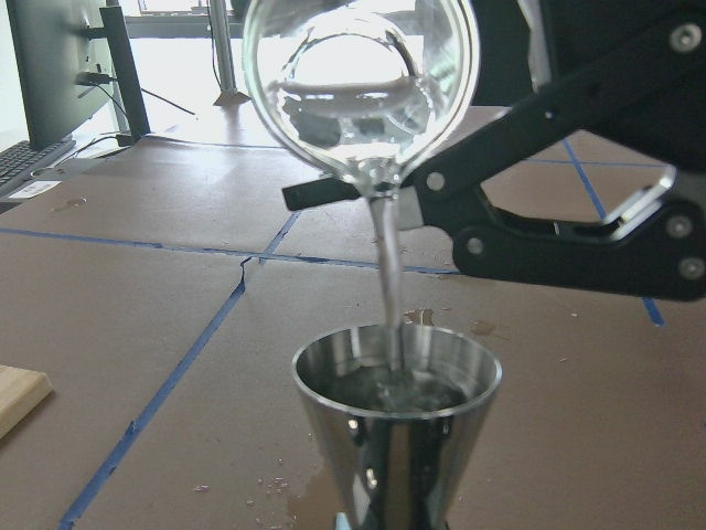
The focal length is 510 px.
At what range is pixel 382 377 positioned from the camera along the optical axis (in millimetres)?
152

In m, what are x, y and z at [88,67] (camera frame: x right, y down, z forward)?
(-0.526, -0.397, 1.016)

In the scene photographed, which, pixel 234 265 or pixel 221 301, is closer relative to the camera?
pixel 221 301

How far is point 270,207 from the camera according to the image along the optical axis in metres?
0.71

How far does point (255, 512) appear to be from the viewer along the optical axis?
1.011ft

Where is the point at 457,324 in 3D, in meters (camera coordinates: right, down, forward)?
(0.095, 0.051, 0.469)

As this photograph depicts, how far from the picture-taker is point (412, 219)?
13.5 cm

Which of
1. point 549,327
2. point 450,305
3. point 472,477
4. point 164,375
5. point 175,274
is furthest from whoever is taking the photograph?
point 175,274

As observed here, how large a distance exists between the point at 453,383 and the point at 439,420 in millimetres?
29

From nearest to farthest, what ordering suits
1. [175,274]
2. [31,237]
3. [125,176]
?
[175,274] → [31,237] → [125,176]

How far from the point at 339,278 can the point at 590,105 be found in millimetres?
433

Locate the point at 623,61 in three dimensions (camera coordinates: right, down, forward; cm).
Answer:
(6.0, -4.5, 11.3)

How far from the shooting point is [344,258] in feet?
1.91

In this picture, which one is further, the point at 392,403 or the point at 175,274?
the point at 175,274

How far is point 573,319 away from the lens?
47.3cm

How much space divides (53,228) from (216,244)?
0.753ft

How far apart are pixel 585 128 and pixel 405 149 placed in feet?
0.14

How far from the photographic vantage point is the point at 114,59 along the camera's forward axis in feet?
3.32

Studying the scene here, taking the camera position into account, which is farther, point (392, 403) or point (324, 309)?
point (324, 309)

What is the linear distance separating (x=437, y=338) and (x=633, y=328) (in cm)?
38.5

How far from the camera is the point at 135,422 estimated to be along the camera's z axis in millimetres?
371

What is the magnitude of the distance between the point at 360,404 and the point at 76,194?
75.5cm

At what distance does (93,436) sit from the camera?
0.36 meters
